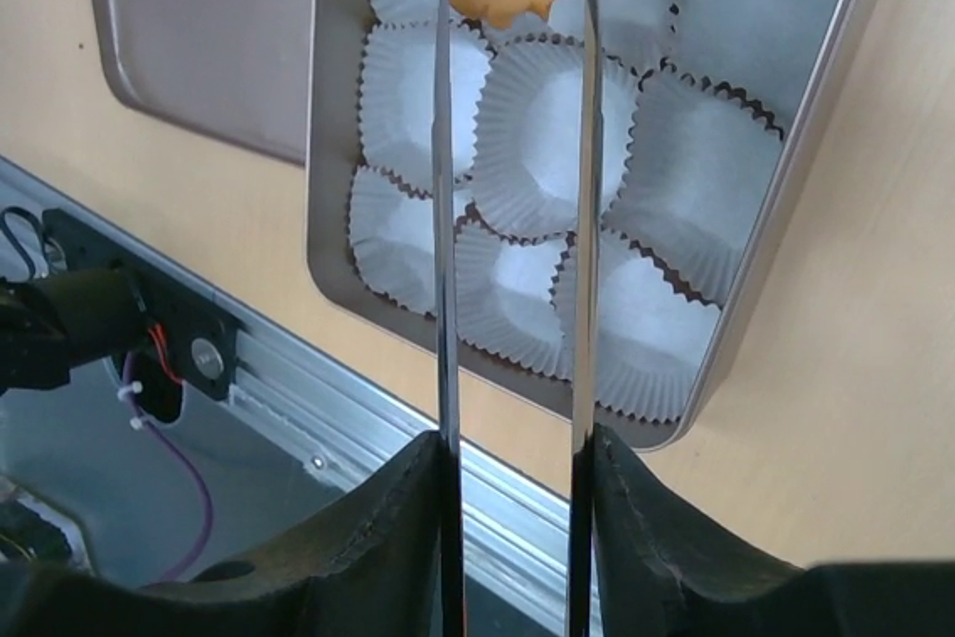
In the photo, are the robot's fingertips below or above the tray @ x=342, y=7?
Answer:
Below
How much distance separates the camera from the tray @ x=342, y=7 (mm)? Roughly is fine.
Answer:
255 mm
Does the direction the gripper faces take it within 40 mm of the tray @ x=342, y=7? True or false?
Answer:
False
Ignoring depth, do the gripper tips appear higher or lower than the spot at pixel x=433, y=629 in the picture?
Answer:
Higher
